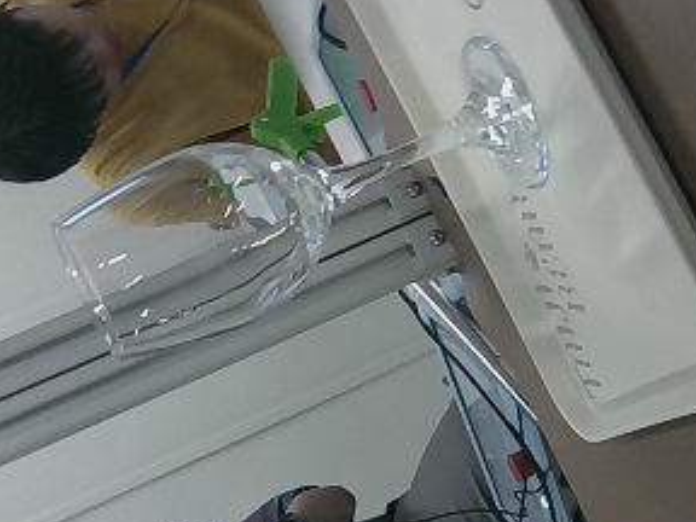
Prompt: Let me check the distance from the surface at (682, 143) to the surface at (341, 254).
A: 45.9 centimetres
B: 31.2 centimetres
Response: B

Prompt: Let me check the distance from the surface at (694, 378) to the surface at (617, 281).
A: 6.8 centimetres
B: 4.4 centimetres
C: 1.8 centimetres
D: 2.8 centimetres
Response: A

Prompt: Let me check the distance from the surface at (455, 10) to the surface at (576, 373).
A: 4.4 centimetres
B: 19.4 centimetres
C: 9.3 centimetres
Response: B

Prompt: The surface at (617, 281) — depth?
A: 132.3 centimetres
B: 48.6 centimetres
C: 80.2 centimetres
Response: B

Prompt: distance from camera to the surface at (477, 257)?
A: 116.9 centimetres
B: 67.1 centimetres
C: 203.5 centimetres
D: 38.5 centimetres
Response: B

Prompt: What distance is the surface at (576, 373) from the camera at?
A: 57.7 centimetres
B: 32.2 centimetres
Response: A

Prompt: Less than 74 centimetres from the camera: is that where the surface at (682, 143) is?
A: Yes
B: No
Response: A

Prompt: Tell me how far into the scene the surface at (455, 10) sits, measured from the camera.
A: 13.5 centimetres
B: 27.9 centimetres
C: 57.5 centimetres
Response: C

